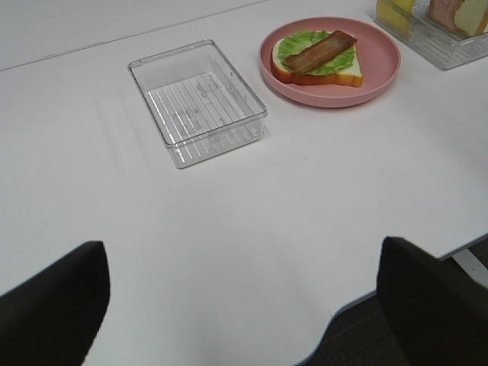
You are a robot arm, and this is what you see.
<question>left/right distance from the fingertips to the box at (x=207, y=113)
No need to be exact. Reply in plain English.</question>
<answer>I need to move sideways to line up with the box at (x=207, y=113), and the move is 4 centimetres left.</answer>
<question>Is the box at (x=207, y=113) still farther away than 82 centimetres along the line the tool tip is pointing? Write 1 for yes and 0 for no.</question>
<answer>0</answer>
